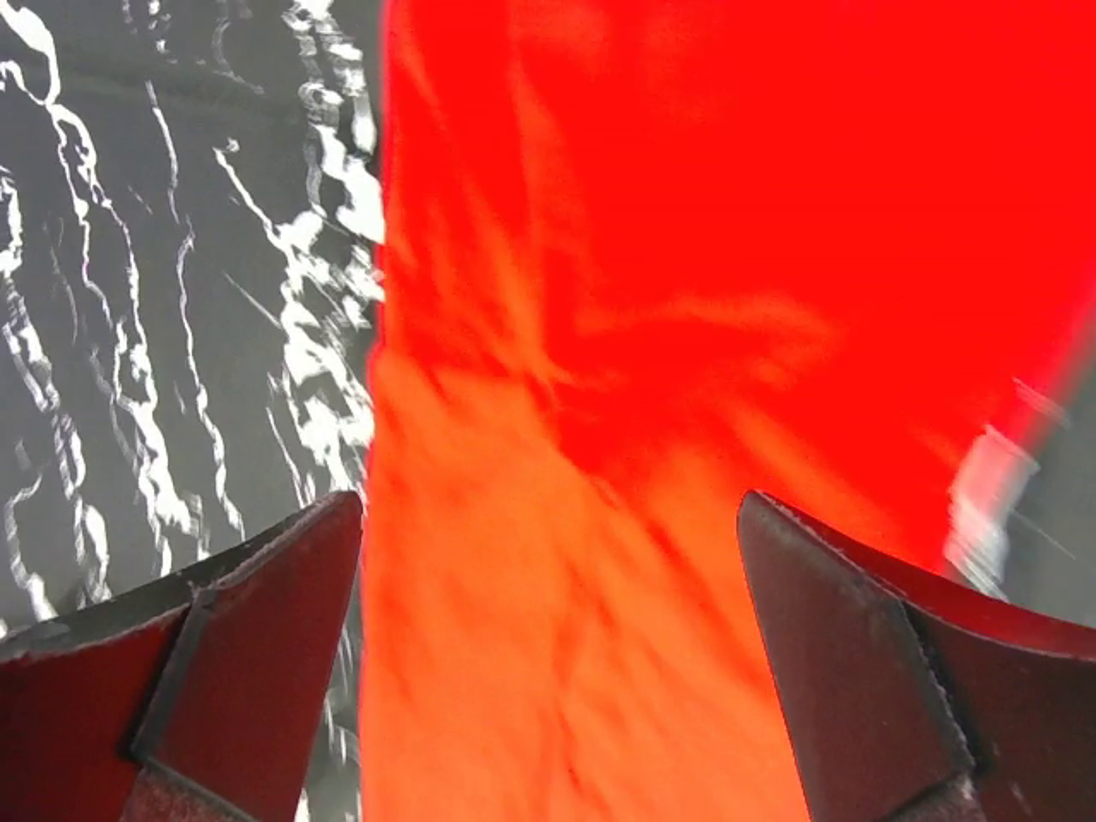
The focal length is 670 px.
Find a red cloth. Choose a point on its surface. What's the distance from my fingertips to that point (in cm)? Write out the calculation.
Where the fingertips would meet: pixel (546, 505), depth ≈ 14.9 cm
Red cloth: pixel (685, 343), depth ≈ 23.8 cm
Ahead = object depth - fingertip depth = 23.8 - 14.9 = 8.9 cm
Right of the fingertips ≈ 4.8 cm
Down from the fingertips ≈ -4.6 cm
Total distance = √(ahead² + right² + down²) = √(8.9² + 4.8² + (-4.6)²) = 11.1 cm
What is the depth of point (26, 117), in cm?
28.7
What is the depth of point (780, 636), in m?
0.124
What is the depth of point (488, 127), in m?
0.236
